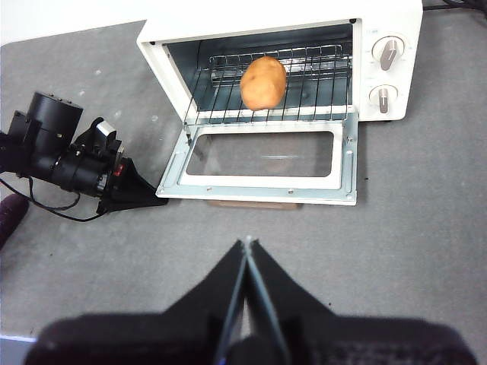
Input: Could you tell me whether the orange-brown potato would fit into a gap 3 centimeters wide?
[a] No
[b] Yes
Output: a
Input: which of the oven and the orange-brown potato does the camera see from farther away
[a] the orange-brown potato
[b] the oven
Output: b
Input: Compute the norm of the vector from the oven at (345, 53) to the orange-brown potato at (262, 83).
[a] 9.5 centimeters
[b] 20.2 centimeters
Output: b
